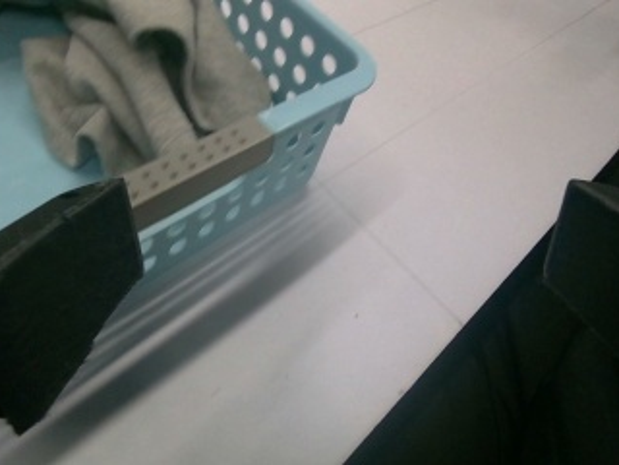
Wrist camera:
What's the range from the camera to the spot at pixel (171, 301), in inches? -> 7.4 inches.
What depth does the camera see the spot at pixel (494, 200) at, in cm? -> 26.1 centimetres.
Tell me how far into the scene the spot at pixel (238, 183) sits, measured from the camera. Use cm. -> 17.0 centimetres.
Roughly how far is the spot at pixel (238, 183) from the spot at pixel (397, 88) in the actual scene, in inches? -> 7.0 inches.
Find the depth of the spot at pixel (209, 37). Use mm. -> 204 millimetres.
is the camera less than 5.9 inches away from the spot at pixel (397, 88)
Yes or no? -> No.
